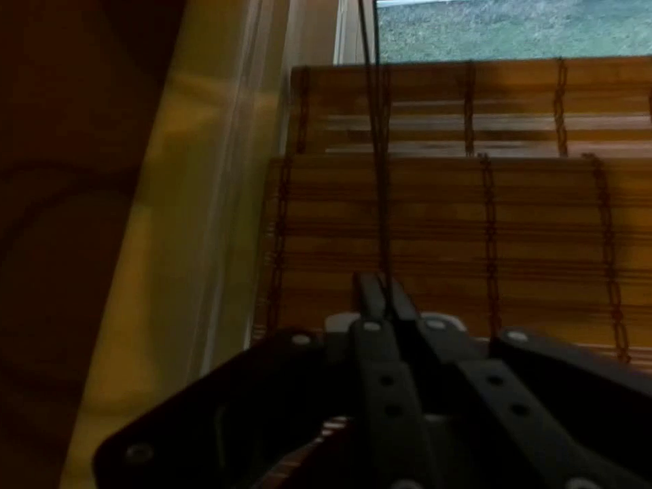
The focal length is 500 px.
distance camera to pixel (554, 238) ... 0.248 m
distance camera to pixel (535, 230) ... 0.250 m
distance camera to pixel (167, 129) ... 0.254 m
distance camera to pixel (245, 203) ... 0.262 m
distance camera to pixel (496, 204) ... 0.257 m
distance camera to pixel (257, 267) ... 0.258 m
